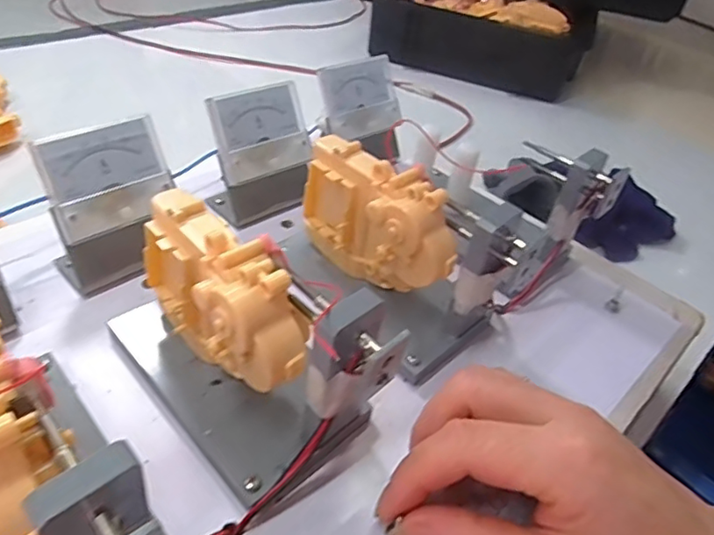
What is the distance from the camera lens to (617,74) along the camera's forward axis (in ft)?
4.612

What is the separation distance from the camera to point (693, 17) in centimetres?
123.2

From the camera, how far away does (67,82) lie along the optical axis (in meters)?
0.646

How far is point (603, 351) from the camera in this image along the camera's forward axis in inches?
13.15

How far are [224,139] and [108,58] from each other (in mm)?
464

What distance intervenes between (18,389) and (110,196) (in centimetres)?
15.3

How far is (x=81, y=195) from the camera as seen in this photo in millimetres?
290

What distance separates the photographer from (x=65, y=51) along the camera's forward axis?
70.4cm

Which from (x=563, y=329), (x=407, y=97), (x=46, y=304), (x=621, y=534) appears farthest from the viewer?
(x=407, y=97)

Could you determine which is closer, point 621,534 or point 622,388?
point 621,534

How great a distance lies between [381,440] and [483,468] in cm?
6.3

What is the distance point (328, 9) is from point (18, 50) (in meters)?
0.482

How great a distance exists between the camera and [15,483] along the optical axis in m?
0.163

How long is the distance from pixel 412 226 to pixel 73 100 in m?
0.530

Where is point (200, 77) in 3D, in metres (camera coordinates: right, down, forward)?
(-0.201, -0.244, 0.698)

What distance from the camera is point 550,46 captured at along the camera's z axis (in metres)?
0.736

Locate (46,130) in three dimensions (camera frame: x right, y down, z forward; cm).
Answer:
(-33.6, -14.8, 58.7)

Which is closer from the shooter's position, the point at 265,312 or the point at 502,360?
the point at 265,312

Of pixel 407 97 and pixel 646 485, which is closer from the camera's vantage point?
pixel 646 485

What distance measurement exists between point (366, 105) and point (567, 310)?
20.5cm

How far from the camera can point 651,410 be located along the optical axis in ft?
1.323

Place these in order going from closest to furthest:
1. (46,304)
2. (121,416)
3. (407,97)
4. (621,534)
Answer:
1. (621,534)
2. (121,416)
3. (46,304)
4. (407,97)

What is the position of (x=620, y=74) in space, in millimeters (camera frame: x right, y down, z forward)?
(663, -486, 1400)
